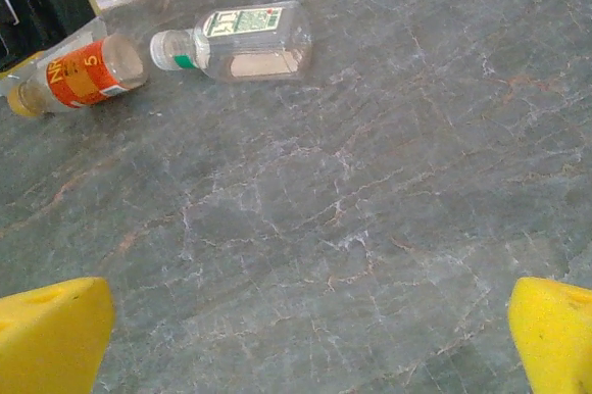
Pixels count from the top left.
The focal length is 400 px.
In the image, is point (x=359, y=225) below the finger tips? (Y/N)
N
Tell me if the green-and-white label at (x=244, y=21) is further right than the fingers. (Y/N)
N
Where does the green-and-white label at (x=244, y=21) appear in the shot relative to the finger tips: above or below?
above
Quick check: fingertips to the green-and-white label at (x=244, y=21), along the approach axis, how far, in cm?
30.4
